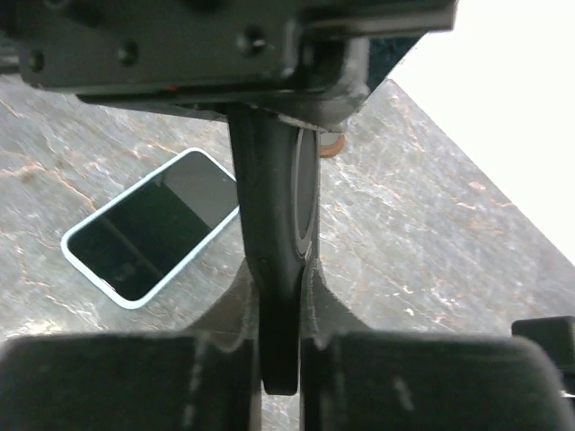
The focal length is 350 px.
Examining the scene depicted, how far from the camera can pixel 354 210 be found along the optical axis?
0.41 metres

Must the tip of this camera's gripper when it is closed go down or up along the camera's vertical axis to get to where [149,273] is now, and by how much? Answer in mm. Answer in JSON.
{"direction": "down", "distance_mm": 22}

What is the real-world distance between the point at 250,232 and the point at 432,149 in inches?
20.82

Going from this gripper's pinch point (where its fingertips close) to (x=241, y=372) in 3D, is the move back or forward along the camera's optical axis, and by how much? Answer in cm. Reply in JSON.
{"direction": "back", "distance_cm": 10.2}

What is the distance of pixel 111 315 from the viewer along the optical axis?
0.25 metres

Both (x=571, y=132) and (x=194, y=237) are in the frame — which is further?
(x=571, y=132)

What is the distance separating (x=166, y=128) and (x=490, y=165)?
0.55 m

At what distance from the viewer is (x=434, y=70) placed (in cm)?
59.0

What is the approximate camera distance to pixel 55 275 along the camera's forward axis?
24.3 centimetres

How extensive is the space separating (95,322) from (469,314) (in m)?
0.39

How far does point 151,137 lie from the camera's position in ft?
1.08

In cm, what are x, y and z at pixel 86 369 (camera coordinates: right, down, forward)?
(-1.8, 1.4, 3.2)

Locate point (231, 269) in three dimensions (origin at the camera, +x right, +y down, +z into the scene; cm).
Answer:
(-4.7, 4.6, 30.4)

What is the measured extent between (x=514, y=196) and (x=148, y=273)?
2.008 ft

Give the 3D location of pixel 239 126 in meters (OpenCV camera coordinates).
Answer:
(-0.011, -0.021, 0.080)

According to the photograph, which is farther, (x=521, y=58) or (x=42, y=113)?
(x=521, y=58)

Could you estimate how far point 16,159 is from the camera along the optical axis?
26.7cm

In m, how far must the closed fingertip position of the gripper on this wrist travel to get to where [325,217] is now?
0.24

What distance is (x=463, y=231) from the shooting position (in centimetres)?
48.4

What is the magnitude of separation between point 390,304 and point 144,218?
25.5 cm

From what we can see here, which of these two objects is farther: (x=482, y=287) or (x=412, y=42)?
(x=482, y=287)

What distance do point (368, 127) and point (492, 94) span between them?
23.6 centimetres

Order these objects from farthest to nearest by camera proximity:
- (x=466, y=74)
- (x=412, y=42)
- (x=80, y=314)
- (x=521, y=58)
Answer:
(x=466, y=74) → (x=521, y=58) → (x=412, y=42) → (x=80, y=314)

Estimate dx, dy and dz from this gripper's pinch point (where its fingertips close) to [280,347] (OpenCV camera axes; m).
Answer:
(0.000, 0.018, -0.046)

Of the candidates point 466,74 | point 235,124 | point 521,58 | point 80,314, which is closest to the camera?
point 235,124

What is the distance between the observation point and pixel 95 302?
247 mm

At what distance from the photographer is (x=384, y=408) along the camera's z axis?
3.0 cm
